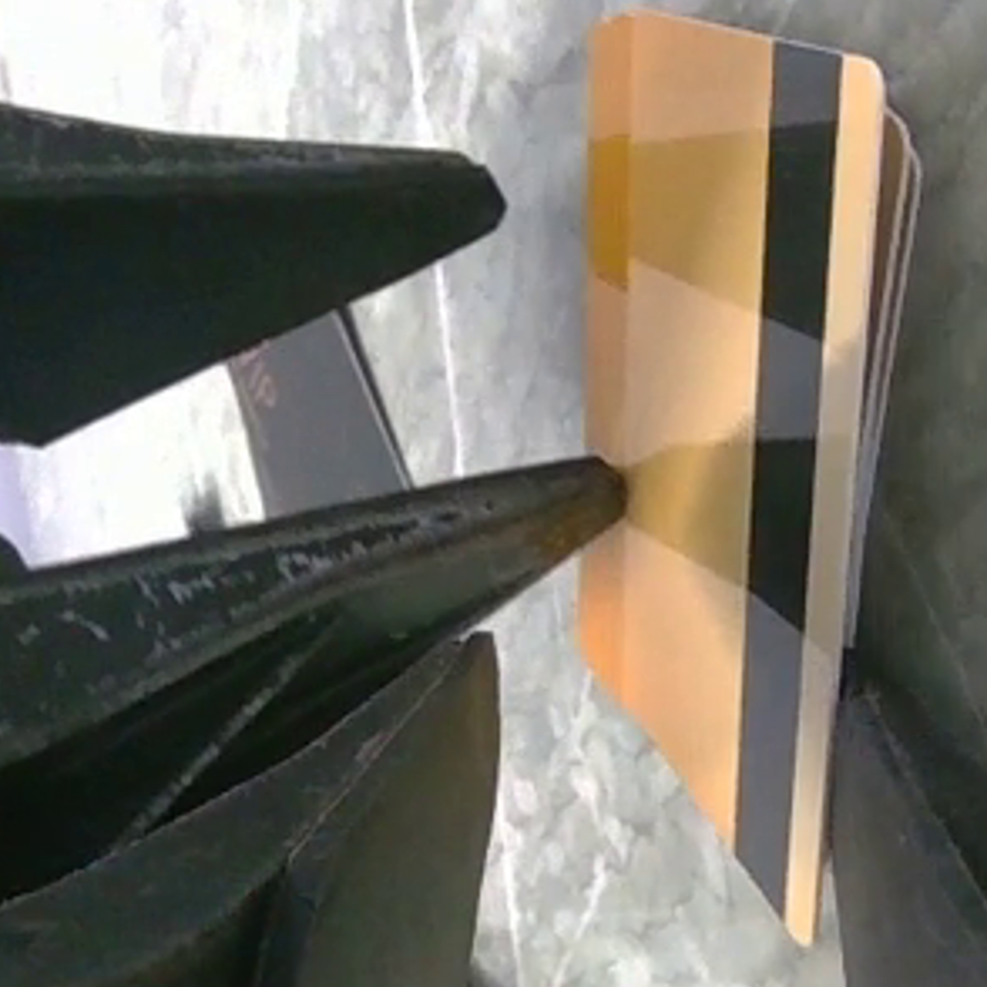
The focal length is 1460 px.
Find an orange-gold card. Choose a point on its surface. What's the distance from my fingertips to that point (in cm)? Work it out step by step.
Where the fingertips would meet: pixel (658, 677), depth ≈ 14.9 cm
Orange-gold card: pixel (753, 166), depth ≈ 14.0 cm
Forward = object depth - fingertip depth = 14.0 - 14.9 = -0.9 cm
Right of the fingertips ≈ 0.9 cm
Down from the fingertips ≈ -5.0 cm
Distance = sqrt(forward^2 + right^2 + down^2) = sqrt((-0.9)^2 + 0.9^2 + (-5.0)^2) = 5.2 cm
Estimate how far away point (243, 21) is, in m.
0.302
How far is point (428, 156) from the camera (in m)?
0.187
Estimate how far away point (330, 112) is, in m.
0.264
